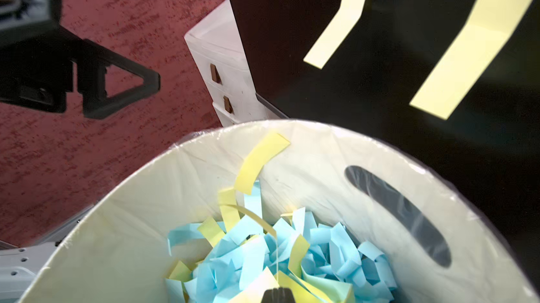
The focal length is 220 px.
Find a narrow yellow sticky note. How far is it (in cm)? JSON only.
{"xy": [273, 144], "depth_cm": 20.0}
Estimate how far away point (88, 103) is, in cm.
20.7
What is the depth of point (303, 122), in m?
0.180
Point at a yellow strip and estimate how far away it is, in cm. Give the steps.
Location: (501, 5)
Endpoints: (457, 36), (493, 58)
Span in pixels = sqrt((493 - 457)**2 + (58 - 36)**2) = 42 px
Actual span ~ 2.0 cm
Distance = focal length * actual span / span in pixels = 220 * 2.0 / 42 = 10.5 cm
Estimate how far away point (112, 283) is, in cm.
18.2
